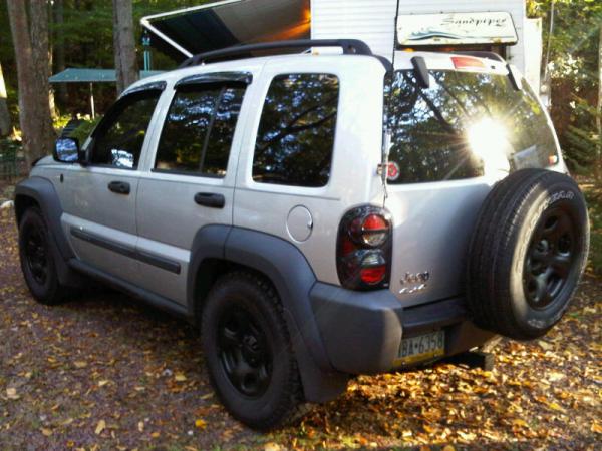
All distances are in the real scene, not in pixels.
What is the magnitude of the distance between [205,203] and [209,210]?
0.04 m

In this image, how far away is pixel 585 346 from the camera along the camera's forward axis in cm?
473

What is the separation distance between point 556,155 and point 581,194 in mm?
614

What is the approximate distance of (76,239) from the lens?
5.03 metres

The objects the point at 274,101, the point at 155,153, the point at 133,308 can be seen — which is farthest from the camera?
the point at 133,308

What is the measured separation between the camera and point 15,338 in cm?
498

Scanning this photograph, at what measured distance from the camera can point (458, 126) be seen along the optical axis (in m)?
3.19

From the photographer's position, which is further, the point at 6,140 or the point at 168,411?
the point at 6,140

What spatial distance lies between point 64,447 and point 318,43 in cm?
248

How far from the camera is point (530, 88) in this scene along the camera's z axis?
3832 mm

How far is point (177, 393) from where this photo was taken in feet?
13.0

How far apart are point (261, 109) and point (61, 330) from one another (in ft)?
9.10

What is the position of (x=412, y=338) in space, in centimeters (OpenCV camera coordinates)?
(51, 51, 298)

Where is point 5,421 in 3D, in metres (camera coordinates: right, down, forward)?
(-1.66, 1.10, 3.66)

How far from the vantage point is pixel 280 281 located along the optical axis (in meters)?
3.05

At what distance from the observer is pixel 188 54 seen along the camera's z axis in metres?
14.5

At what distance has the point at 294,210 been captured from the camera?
3.06 meters

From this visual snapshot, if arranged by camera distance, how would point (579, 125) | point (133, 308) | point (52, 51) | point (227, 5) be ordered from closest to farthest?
point (133, 308) < point (227, 5) < point (579, 125) < point (52, 51)

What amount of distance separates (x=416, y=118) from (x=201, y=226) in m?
1.33

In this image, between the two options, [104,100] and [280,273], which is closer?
[280,273]

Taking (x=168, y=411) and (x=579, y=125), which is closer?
(x=168, y=411)

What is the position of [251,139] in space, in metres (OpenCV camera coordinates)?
(-0.26, -0.45, 3.42)

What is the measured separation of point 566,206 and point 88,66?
35.1 metres
